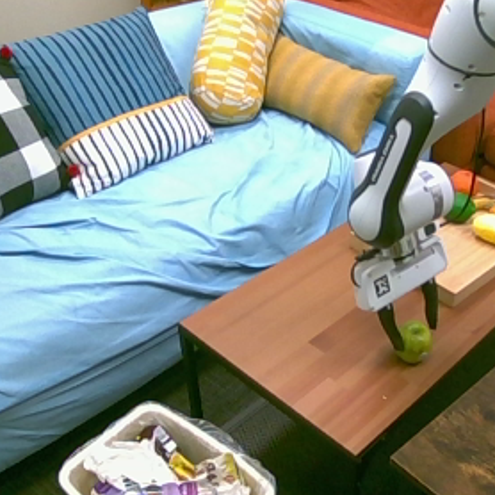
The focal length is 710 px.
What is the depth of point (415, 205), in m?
1.060
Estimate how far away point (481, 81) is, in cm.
92.0
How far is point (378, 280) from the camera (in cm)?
118.6
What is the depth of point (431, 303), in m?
1.272
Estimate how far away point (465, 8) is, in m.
0.869
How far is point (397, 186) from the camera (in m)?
1.001
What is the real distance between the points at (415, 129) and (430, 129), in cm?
1.9
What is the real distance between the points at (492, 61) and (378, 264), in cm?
40.6
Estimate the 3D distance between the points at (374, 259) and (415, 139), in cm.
29.1
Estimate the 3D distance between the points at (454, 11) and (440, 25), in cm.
3.2
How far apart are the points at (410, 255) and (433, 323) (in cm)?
15.6
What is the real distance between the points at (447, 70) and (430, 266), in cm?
42.6
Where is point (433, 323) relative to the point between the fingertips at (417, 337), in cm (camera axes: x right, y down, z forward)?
3.1, -2.4, 1.4
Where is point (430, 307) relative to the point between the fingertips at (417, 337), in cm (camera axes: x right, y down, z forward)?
2.3, -5.4, 0.5
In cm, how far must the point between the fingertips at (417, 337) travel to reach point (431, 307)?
6.0
